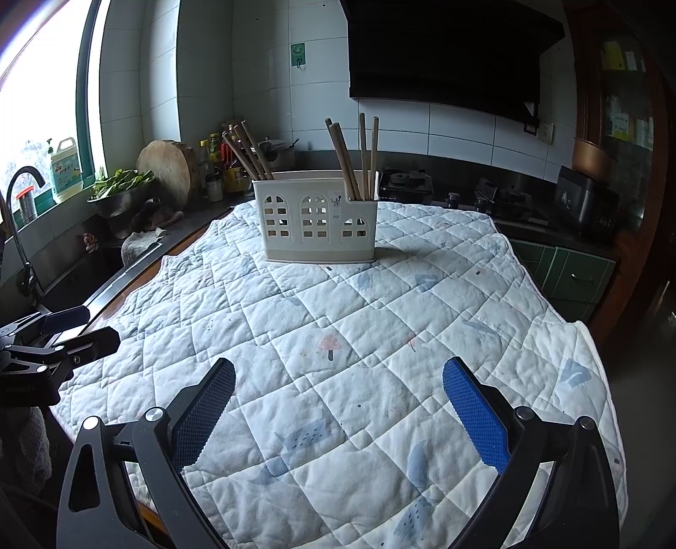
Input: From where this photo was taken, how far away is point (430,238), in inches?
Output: Depth: 19.7 inches.
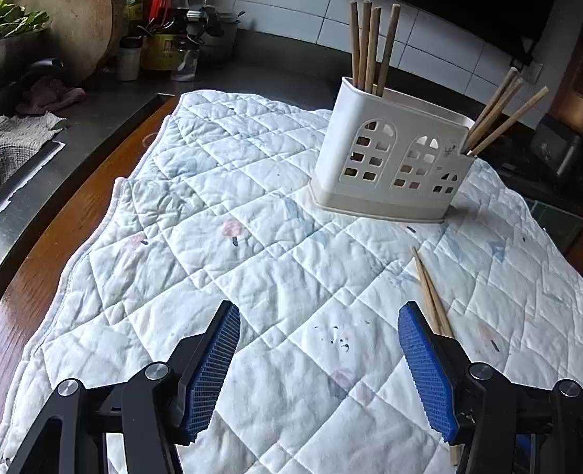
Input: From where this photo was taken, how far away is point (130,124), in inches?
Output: Depth: 19.7 inches.
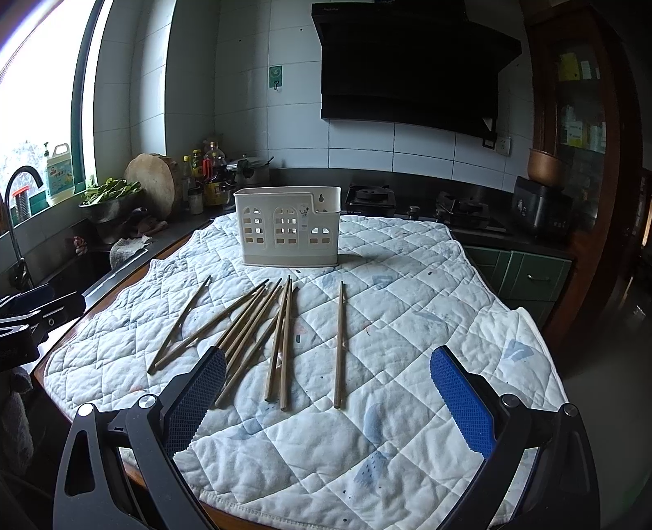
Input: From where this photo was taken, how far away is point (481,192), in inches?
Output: Depth: 44.8 inches.
